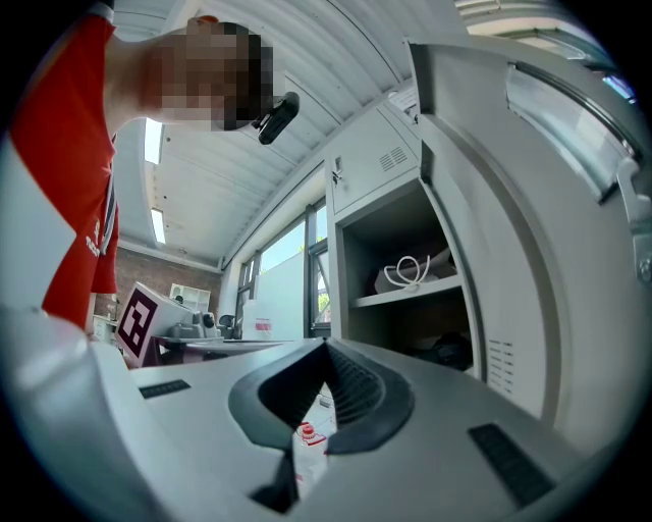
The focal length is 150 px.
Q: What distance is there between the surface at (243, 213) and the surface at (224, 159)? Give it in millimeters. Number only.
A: 1069
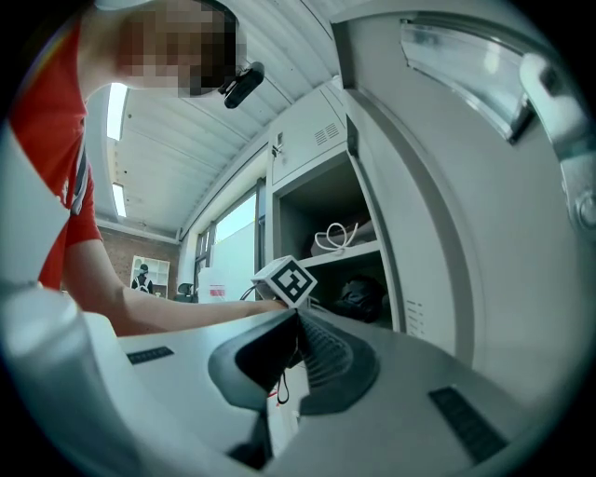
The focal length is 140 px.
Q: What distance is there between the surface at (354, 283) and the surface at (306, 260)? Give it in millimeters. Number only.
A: 130
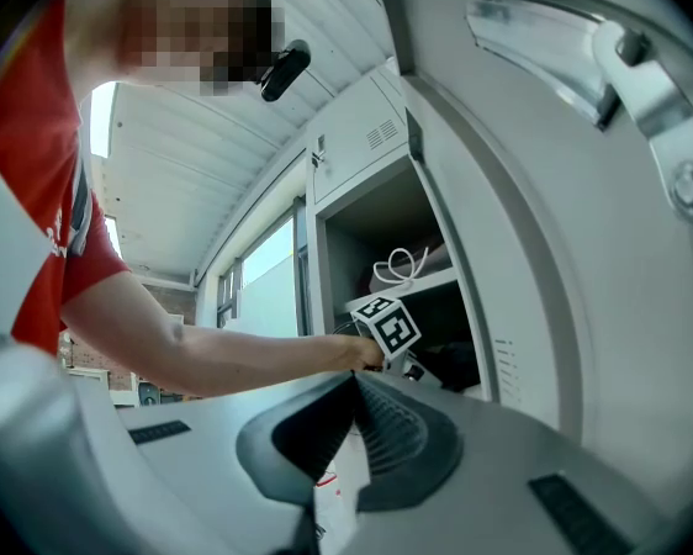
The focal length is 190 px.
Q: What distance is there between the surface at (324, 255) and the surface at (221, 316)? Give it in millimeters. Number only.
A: 3597
